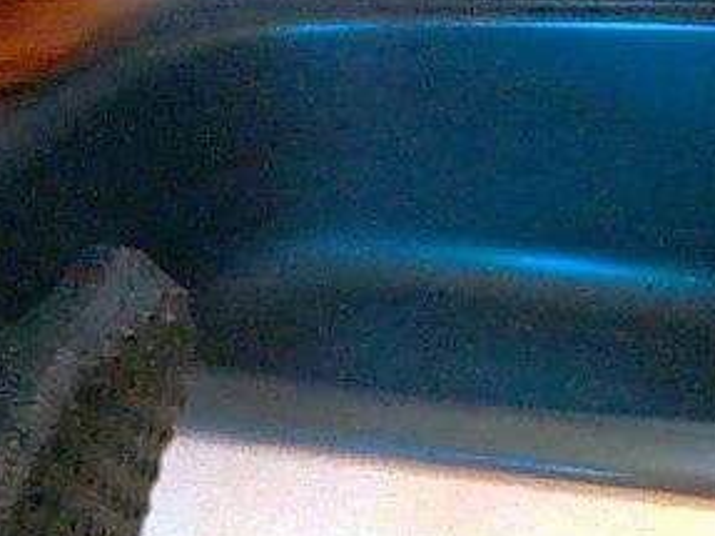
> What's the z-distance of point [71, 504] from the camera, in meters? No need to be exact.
0.07 meters
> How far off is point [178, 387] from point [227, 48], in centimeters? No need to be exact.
52 centimeters
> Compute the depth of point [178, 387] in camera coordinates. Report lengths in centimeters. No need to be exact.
10 centimeters
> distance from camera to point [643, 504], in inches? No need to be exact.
9 inches
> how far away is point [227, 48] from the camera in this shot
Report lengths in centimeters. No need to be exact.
60 centimeters
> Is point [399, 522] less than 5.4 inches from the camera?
no
